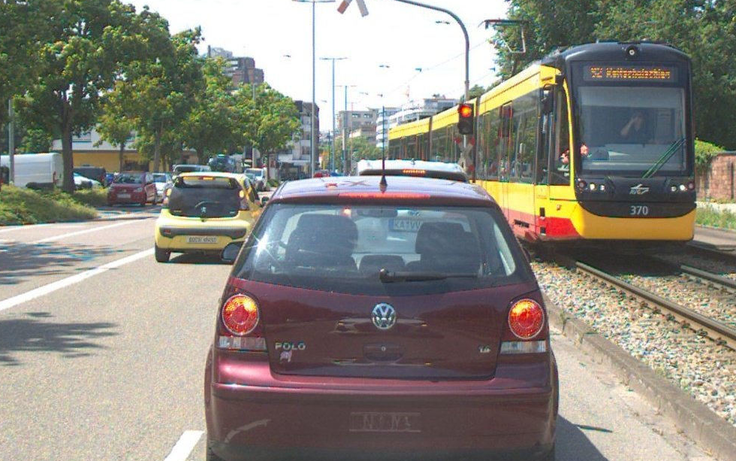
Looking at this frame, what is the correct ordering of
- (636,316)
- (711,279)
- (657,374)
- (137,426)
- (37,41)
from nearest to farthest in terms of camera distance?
(137,426) → (657,374) → (636,316) → (711,279) → (37,41)

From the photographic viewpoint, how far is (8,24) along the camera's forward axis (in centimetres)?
4089

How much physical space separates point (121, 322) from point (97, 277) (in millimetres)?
5114

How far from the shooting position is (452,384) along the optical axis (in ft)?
16.8

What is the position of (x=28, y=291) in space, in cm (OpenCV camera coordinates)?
(-424, 71, 1525)

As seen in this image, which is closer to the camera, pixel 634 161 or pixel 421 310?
pixel 421 310

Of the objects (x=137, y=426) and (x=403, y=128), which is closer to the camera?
(x=137, y=426)

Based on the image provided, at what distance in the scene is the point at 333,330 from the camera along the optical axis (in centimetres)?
519

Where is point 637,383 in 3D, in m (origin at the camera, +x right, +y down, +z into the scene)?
(2.02, 1.08, 9.11)

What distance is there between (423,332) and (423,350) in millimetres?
82

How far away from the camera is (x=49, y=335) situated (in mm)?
11132

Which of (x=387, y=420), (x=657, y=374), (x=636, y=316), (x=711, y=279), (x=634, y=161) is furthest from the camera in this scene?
(x=634, y=161)

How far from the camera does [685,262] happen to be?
68.6 ft

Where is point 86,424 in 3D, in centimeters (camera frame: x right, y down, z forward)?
(-170, 111, 744)

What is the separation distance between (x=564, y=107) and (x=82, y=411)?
44.8 feet

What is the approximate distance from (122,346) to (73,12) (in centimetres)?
4219

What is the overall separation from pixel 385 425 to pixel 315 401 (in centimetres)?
31

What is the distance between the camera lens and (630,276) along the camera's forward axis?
18549 mm

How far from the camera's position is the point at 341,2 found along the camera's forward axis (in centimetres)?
2943

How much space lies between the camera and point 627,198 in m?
19.7

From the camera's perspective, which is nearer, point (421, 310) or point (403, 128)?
point (421, 310)

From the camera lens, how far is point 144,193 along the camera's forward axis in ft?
174

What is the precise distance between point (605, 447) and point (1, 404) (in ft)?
12.5
